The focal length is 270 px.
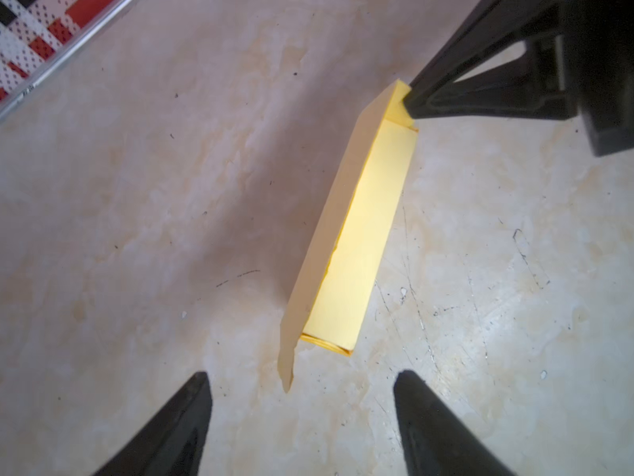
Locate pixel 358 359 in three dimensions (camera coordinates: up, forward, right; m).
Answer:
(-0.110, 0.262, 0.039)

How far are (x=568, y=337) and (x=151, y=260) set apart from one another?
0.420 meters

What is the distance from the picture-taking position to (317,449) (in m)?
0.250

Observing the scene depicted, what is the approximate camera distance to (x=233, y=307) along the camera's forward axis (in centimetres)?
26.9

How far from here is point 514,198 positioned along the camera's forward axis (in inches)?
11.37

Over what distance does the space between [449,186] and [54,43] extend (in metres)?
0.528

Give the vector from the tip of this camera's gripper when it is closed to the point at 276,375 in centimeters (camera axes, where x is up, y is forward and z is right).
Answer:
(-7.5, 16.3, -3.5)

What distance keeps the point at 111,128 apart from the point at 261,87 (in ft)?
0.591

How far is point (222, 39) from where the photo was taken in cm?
31.7

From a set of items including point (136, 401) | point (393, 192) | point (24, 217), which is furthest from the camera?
point (24, 217)

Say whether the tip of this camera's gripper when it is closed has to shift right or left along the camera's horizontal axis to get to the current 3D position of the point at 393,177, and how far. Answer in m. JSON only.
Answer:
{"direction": "right", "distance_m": 0.055}

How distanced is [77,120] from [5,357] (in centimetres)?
25.1

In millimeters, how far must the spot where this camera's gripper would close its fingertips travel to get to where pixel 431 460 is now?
42

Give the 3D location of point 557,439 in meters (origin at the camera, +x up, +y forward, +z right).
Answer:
(-0.170, 0.254, 0.216)

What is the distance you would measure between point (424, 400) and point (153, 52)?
0.417 metres

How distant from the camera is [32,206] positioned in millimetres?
282

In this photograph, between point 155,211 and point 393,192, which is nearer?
point 393,192

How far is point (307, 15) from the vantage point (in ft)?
1.058

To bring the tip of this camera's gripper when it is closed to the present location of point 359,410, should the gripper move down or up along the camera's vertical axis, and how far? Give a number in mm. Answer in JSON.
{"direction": "down", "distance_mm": 102}

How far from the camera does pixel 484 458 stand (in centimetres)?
6.3

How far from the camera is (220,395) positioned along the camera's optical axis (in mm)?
256

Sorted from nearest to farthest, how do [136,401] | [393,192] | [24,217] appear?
1. [393,192]
2. [136,401]
3. [24,217]

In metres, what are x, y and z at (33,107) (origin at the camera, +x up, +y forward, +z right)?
(0.146, 0.300, -0.341)

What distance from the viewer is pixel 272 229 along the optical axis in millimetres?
281

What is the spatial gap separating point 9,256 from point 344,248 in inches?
14.56

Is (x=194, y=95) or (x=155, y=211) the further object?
(x=194, y=95)

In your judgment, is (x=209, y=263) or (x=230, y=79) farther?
(x=230, y=79)
